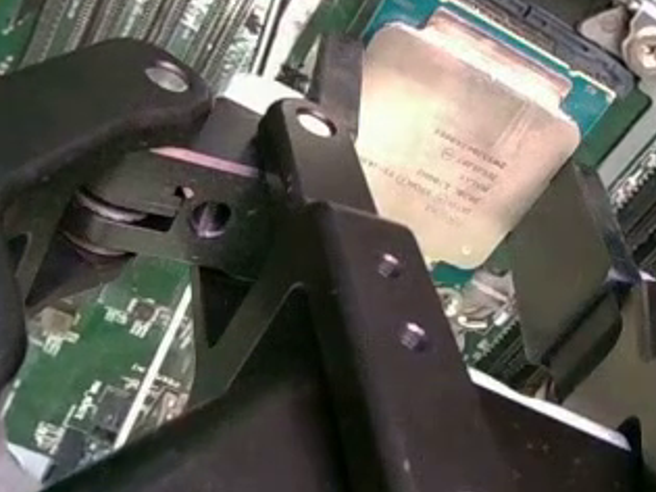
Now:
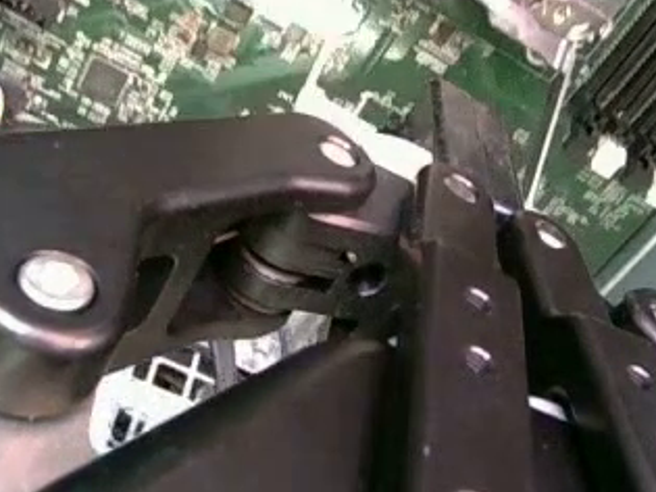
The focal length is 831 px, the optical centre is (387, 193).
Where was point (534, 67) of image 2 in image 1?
hidden
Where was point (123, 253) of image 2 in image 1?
on the gripper
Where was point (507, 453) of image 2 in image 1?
on the gripper
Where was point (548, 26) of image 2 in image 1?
hidden
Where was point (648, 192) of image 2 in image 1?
hidden
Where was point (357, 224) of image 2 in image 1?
moved
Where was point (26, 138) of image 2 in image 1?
on the gripper
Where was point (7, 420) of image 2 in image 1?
on the gripper
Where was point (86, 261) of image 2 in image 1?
on the gripper
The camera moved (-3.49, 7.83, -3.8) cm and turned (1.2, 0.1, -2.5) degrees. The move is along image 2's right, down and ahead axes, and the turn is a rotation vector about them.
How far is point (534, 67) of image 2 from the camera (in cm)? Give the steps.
In image 1: hidden, so can't triangulate
Depth by eye ≈ 23.3 cm
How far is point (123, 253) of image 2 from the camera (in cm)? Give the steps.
In image 1: it moves with the camera, so can't triangulate
Depth by eye ≈ 7.7 cm
